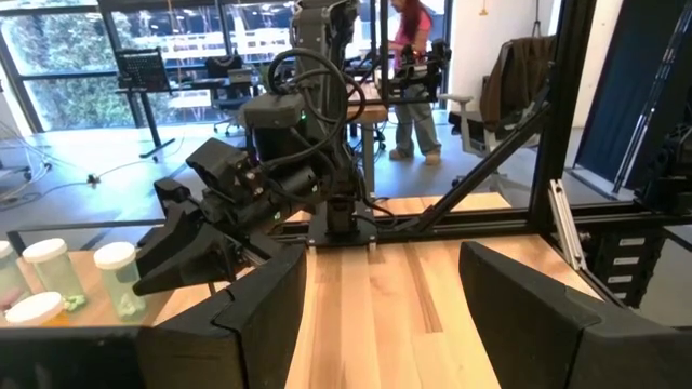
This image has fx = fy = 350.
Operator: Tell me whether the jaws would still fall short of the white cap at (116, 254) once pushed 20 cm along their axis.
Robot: No.
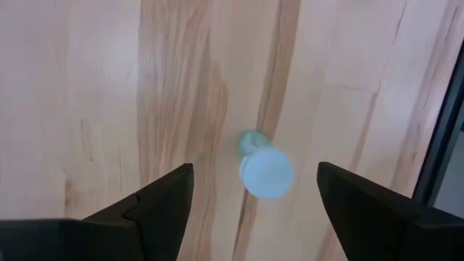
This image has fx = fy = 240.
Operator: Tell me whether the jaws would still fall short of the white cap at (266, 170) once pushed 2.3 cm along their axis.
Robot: No.
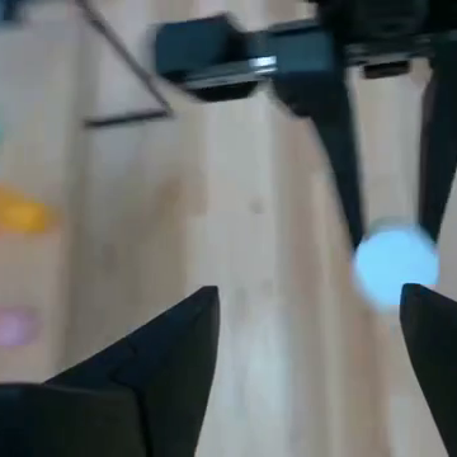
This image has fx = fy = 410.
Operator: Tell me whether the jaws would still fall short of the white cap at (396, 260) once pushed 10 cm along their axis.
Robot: No.
